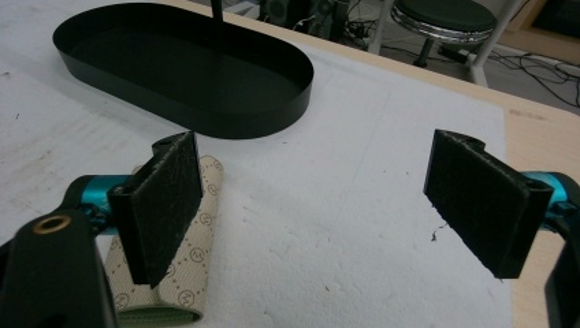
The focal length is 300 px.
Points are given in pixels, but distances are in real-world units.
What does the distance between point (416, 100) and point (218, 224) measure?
10.19 inches

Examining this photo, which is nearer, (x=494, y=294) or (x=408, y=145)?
(x=494, y=294)

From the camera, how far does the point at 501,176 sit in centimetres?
7.4

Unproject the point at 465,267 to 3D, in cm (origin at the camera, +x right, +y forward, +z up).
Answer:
(12.1, 20.2, -7.1)

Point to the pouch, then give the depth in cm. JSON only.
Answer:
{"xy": [185, 274], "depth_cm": 15.7}

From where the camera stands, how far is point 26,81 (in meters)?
0.304

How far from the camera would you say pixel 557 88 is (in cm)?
168.4

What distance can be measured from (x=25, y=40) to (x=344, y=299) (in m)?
0.461

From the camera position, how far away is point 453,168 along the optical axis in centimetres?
9.3

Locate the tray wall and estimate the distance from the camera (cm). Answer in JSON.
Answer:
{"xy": [240, 122], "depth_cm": 25.5}

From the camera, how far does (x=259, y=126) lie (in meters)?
0.263

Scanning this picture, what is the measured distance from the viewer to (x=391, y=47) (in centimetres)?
188.4

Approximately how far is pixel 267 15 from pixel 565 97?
1672mm

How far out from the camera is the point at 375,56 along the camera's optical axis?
427 millimetres

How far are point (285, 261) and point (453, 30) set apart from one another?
0.934 m

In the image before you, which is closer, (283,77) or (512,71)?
(283,77)

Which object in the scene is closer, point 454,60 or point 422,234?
point 422,234

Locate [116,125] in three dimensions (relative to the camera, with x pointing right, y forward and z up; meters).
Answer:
(-0.158, 0.270, 0.035)

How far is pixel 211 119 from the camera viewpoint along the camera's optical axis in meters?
0.255
